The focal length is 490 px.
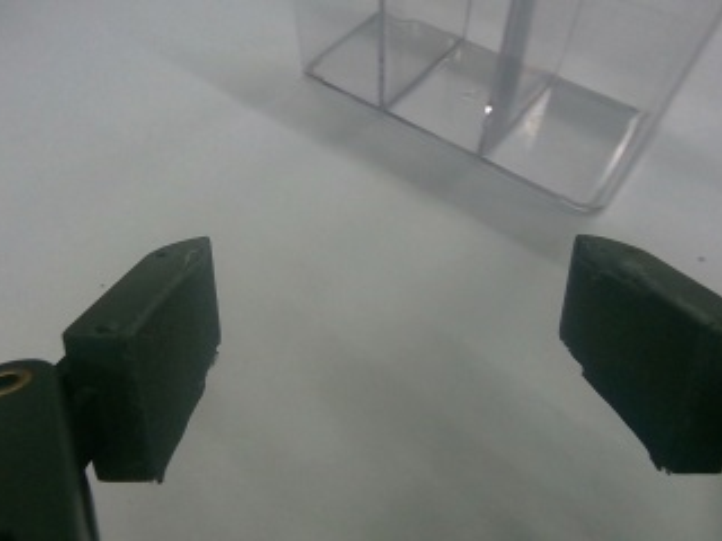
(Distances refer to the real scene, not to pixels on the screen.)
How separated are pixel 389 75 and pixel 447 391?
11.0 cm

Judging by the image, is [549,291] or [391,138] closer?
[549,291]

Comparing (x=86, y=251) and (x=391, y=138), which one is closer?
(x=86, y=251)

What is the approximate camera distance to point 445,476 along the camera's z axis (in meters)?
0.114

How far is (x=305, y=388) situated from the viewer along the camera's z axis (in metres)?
0.126

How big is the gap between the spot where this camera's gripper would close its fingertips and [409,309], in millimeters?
27

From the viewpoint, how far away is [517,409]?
12.2 centimetres

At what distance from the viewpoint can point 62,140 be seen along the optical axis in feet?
0.587

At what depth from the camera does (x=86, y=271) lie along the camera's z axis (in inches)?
5.80

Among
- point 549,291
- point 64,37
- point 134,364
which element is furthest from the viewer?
point 64,37

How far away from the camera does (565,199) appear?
0.516 ft

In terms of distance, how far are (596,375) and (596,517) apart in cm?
4.2

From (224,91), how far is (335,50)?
1.86 inches

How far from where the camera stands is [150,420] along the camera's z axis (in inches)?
2.70

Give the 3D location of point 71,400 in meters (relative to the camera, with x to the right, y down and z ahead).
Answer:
(-0.039, 0.017, 0.065)

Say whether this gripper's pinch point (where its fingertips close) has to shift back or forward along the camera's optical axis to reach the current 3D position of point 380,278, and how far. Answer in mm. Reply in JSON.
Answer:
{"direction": "forward", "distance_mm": 32}

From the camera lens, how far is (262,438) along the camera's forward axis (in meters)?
0.119

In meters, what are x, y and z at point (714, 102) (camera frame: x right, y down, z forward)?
(0.132, -0.063, 0.183)

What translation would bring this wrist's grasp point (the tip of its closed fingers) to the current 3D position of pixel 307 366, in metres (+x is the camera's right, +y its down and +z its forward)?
(-0.022, 0.019, 0.017)

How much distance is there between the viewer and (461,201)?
6.27 inches

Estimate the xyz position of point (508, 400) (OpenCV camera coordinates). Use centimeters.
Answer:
(3.7, 3.3, 12.4)

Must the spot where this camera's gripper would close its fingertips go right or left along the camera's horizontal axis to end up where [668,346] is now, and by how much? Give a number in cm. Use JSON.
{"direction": "right", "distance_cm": 3.8}

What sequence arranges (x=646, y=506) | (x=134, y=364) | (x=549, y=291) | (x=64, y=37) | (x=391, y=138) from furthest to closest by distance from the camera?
(x=64, y=37) → (x=391, y=138) → (x=549, y=291) → (x=646, y=506) → (x=134, y=364)

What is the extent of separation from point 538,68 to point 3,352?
208mm

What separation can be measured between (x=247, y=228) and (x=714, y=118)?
17.2 centimetres

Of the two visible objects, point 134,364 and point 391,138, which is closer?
point 134,364
